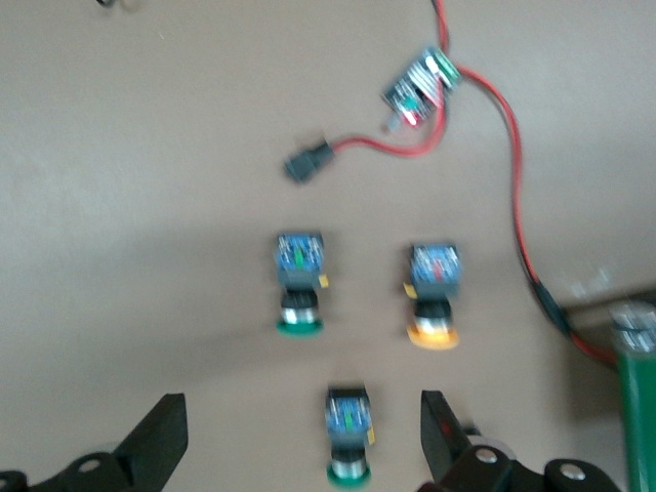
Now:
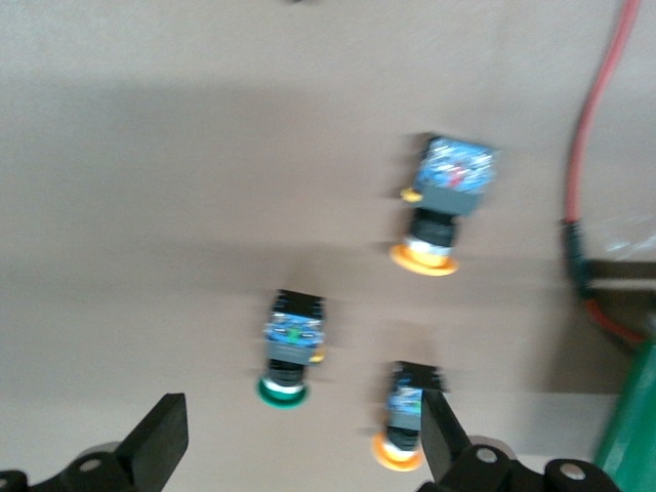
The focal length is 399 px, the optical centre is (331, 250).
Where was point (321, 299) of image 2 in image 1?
[364, 387]
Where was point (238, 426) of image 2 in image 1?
out of view
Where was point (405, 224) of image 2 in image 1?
[412, 312]
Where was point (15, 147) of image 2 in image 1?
[118, 322]
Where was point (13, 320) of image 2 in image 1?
hidden
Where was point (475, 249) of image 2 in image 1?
[471, 319]
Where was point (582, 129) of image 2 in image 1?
[517, 217]
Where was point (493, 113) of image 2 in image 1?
[452, 221]
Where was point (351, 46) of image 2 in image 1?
[343, 203]
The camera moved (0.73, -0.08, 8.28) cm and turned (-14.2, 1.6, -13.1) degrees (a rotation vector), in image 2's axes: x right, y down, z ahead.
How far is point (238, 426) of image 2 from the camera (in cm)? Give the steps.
In image 1: out of view, so can't triangulate
Estimated depth ≈ 33.8 cm
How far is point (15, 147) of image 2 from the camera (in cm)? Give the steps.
In image 1: (118, 322)
Lens distortion: small
Without the rotation = (118, 322) rotated by (14.2, -1.6, 13.1) degrees = (104, 171)
Shift in x = 104 - 15 = 89 px
Pixels from centre = 104 - 331 = -227 px
Depth = (focal length · move right - pixels from centre · move ahead) / shift = (399 · 0.73 - (-227) · 8.28) / 89 = (291.27 - (-1879.56)) / 89 = 2170.83 / 89 = 24.4 cm
